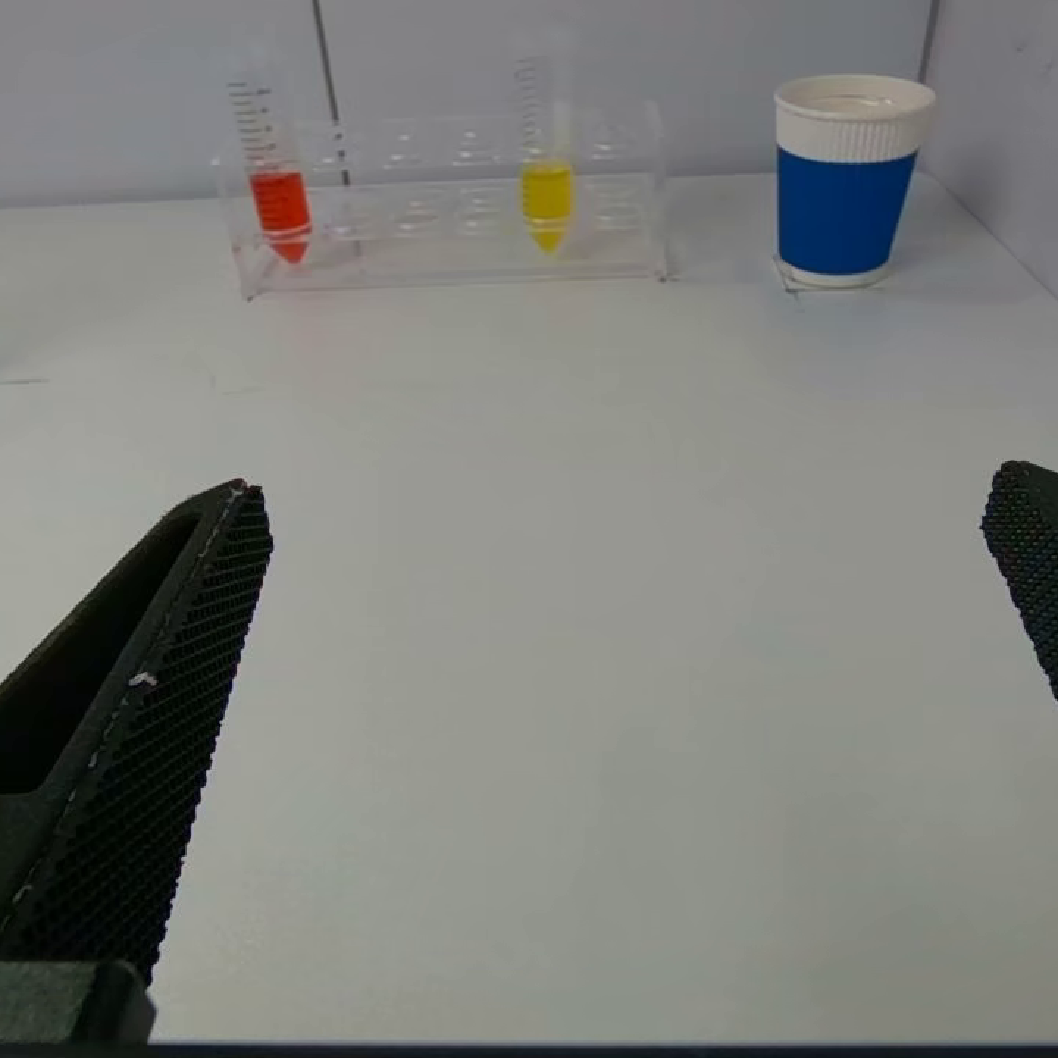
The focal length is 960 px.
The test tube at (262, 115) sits 0.49 metres from the camera.
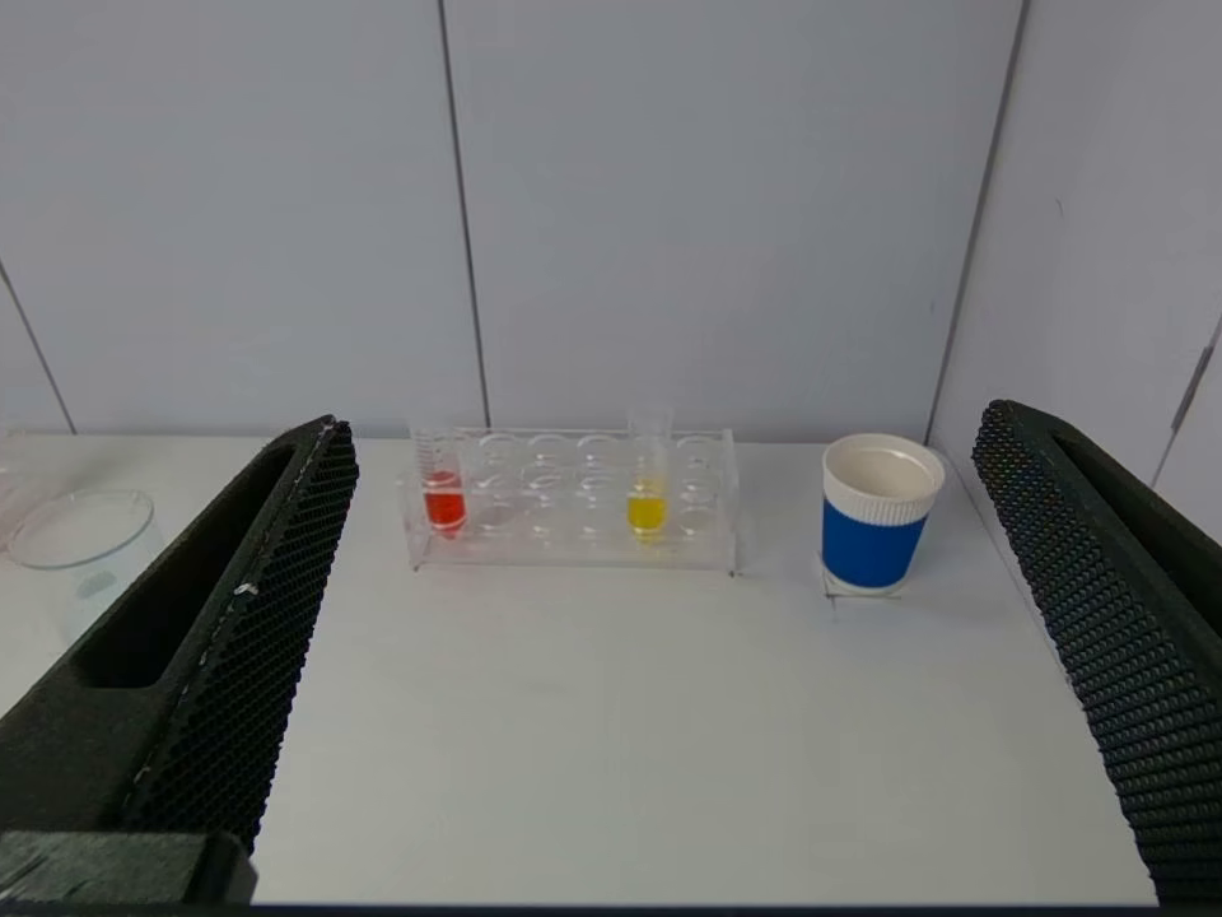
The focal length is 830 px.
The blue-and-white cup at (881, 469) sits 0.55 metres from the camera.
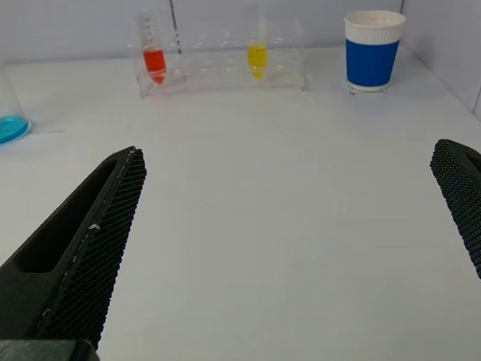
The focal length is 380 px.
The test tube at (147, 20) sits 0.51 metres from the camera.
